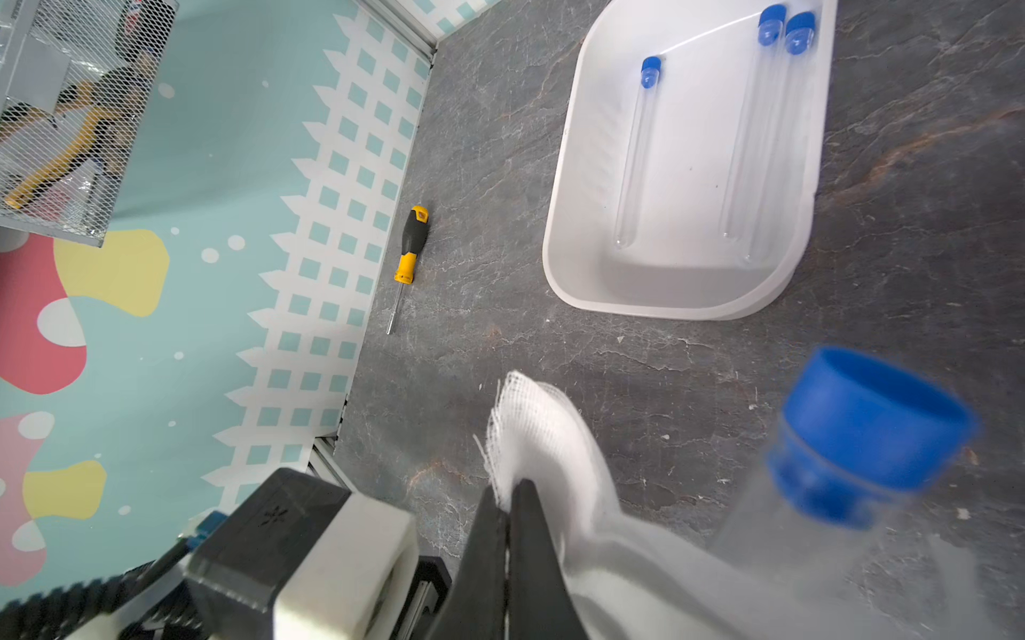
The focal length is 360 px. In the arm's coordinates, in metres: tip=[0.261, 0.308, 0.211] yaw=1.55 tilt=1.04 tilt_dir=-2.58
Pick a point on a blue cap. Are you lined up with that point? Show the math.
Blue cap: pixel (802, 23)
Going straight down, the gripper lands at: (715, 477)
Error right in the picture ≈ 0.104 m
Error up in the picture ≈ 0.270 m
Picture right, in the arm's axes = (cos(yaw), sin(yaw)) = (cos(1.55), sin(1.55)) = (0.021, 1.000)
Picture up, in the arm's axes = (-sin(yaw), cos(yaw)) = (-1.000, 0.021)
Move = error right × picture right + error up × picture up = 0.104 × (0.021, 1.000) + 0.270 × (-1.000, 0.021) = (-0.268, 0.110) m
New position = tip + move = (0.261, 0.308) + (-0.268, 0.110) = (-0.007, 0.418) m
Length of the move = √((-0.268)² + 0.110²) = 0.290 m
Lined up (within 0.02 m)? 0.290 ≥ 0.02, so no
